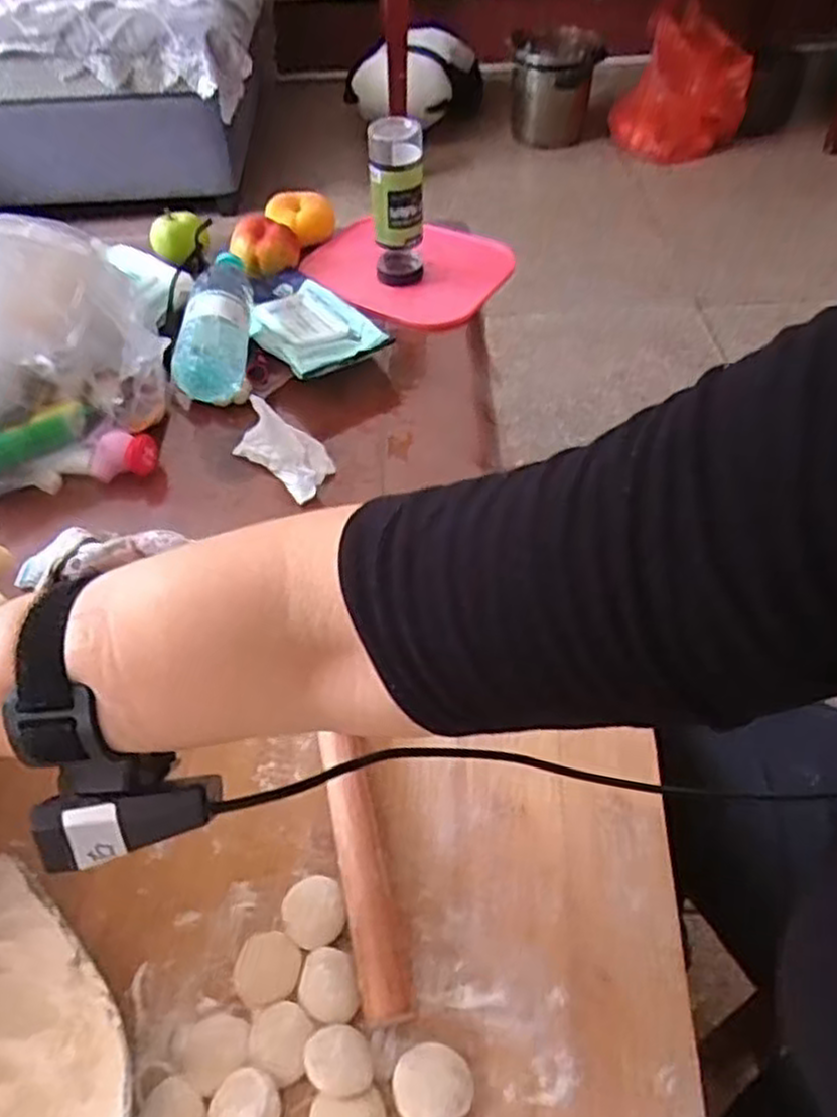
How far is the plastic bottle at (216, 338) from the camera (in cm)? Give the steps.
Edges: (221, 252), (215, 407)
Actual size: about 15.7 cm
Size in the image = sqrt((221 - 215)^2 + (407 - 252)^2) = 155 px
Focal length: about 770 px
Depth = focal length * actual size / size in the image = 770 * 15.7 / 155 = 78.0 cm
